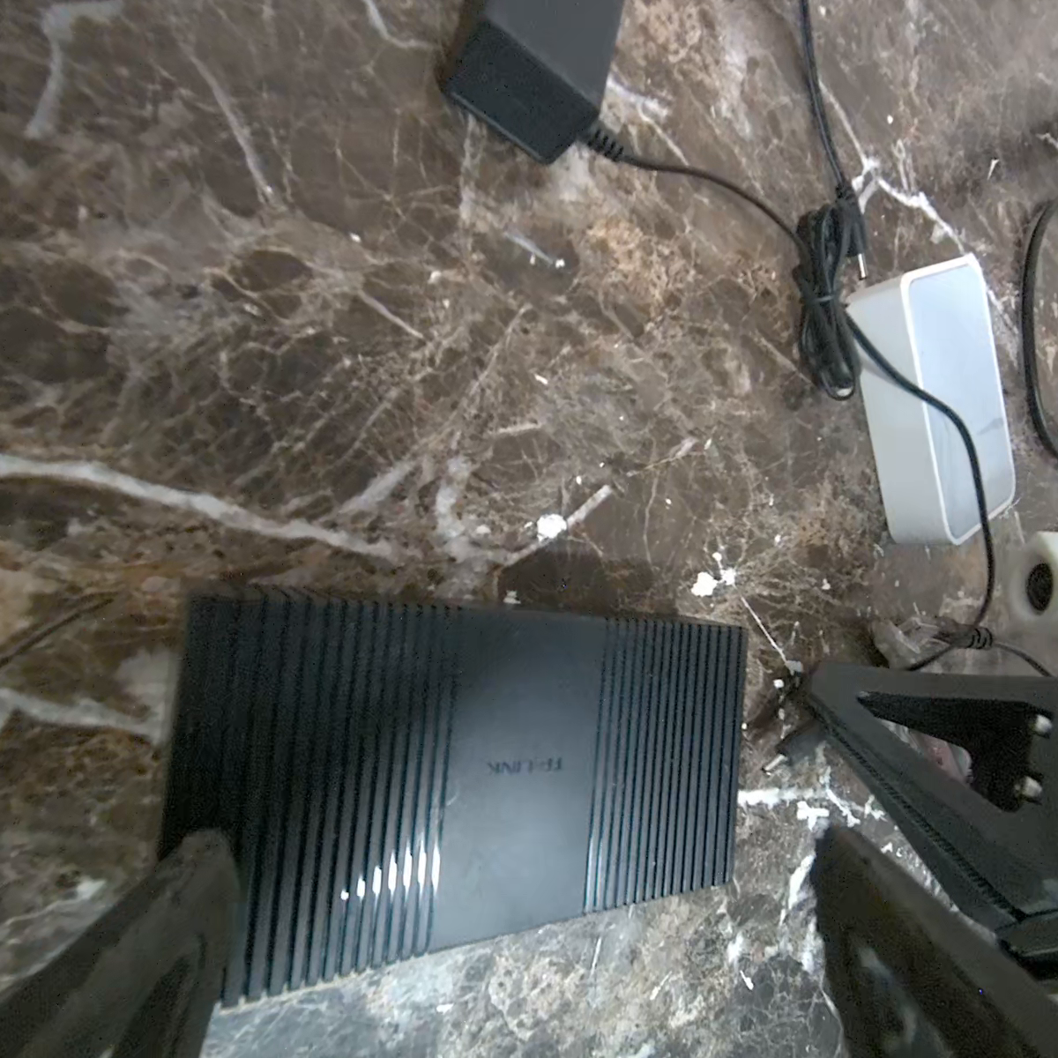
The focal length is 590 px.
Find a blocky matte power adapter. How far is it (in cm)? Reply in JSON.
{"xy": [532, 53], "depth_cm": 13.6}
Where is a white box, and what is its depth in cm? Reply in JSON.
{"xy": [920, 314], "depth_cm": 22.8}
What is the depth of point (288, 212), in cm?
13.2
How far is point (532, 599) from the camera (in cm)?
16.3
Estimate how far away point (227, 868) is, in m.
0.09
